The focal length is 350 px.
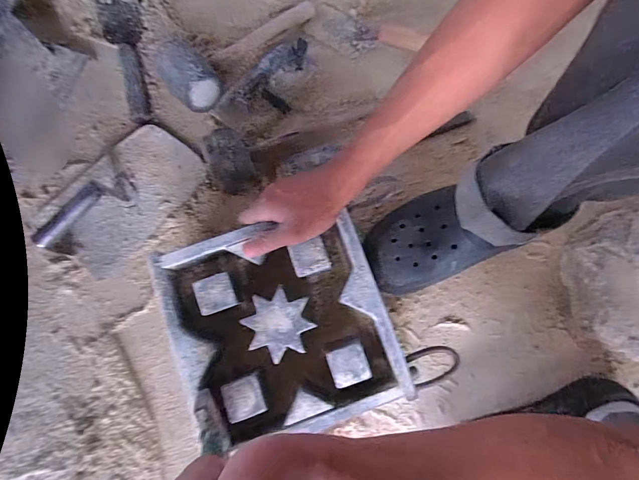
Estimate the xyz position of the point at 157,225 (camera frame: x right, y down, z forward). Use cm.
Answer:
(-24.0, -2.1, 52.0)

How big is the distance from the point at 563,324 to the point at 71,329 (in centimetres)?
69.8

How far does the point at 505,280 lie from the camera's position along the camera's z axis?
508 millimetres

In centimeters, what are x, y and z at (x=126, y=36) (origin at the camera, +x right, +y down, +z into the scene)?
(-31.6, -33.4, 57.6)

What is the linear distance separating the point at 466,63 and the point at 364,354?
28.7 cm

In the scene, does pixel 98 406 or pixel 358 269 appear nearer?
pixel 358 269

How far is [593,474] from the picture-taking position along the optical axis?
0.222 metres

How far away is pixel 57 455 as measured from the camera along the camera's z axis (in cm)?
46.6

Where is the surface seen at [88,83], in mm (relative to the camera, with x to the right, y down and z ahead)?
(-366, -248, 554)

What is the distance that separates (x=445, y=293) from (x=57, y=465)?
57.4cm

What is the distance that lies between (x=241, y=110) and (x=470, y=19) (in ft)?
1.218

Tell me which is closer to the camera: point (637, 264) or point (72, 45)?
point (637, 264)

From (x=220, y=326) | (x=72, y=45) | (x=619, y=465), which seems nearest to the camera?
(x=619, y=465)

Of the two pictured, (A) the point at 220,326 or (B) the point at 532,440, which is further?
(A) the point at 220,326

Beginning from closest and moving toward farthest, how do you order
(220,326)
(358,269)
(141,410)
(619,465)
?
(619,465)
(358,269)
(220,326)
(141,410)

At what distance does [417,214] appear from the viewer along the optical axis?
472 millimetres

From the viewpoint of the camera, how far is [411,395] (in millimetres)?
364

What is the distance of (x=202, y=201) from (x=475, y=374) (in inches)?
18.33

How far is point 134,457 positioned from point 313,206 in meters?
0.418

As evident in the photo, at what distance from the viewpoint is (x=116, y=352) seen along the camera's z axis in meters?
0.486

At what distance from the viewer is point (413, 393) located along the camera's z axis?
36.4 cm

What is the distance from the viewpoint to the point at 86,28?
578 millimetres

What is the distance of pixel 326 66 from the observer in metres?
0.604
